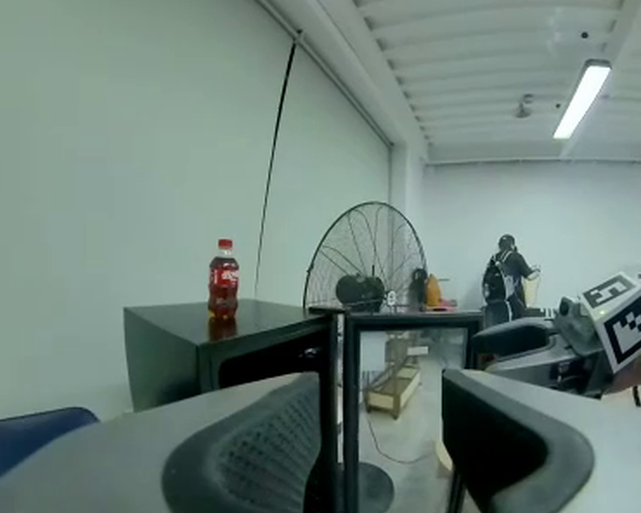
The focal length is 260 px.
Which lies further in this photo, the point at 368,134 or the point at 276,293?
the point at 368,134

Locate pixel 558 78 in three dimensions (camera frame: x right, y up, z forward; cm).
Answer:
(205.5, 164.7, 143.1)

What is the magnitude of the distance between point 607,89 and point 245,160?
10.336 ft

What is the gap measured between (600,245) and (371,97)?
11.604 ft

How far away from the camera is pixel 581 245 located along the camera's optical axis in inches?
94.48

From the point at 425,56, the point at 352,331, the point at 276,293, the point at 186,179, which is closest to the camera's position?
the point at 352,331

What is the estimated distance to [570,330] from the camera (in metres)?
0.189

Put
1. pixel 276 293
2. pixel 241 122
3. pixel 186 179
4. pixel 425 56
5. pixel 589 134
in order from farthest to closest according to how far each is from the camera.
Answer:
pixel 589 134, pixel 425 56, pixel 276 293, pixel 241 122, pixel 186 179

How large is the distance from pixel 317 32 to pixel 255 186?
1.093 meters

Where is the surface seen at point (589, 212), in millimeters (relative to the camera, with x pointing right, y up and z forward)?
(3590, 589, 2331)

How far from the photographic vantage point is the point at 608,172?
7.046ft

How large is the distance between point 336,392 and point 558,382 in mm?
530

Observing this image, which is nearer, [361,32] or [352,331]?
[352,331]

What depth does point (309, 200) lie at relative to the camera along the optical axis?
1.681 metres

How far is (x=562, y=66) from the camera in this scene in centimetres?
128.9

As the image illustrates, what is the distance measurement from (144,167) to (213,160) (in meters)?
0.304

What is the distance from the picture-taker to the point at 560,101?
1.687 meters

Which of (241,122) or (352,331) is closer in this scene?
(352,331)

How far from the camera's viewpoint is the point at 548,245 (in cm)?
264.6

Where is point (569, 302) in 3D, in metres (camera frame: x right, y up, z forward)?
(0.269, -0.056, 0.204)

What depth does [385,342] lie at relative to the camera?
24.09 inches

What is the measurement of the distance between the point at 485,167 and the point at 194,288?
12.465 ft

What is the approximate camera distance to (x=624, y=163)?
2.000 meters
